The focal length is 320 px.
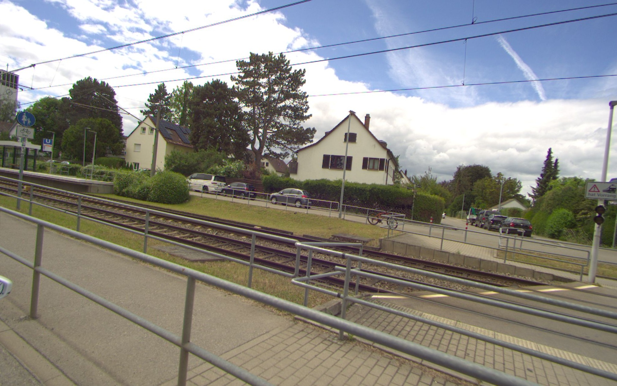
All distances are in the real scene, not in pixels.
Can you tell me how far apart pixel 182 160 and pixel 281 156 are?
24010 millimetres

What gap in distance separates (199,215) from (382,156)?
21.4 m

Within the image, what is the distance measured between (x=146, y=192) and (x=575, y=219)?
107ft

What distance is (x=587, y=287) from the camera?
9.04 meters

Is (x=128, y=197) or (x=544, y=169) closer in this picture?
(x=128, y=197)

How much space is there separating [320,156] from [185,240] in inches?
1019

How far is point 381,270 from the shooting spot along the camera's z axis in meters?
9.00

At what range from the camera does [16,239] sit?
6.02 meters

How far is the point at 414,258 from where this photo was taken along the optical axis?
11.6m

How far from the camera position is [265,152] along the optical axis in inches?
2297

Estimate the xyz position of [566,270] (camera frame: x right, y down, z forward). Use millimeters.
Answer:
(9082, 2336, 11239)

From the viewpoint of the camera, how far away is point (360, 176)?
111 feet

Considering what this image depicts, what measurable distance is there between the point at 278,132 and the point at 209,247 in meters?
40.6

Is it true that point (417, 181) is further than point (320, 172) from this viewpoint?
No

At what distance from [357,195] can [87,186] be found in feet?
70.3

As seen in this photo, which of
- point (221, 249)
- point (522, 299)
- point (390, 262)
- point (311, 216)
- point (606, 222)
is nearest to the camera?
point (522, 299)

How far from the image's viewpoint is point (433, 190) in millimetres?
29786

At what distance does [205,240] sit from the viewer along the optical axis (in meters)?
10.9

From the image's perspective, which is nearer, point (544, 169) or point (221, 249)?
point (221, 249)

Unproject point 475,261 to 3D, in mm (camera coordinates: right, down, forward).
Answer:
(5661, 1983, 10844)

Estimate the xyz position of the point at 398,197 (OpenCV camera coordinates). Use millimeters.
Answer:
(7013, -326, 25077)

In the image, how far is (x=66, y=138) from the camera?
49.5 meters

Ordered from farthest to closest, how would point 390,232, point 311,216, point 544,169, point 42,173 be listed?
point 544,169 → point 42,173 → point 311,216 → point 390,232
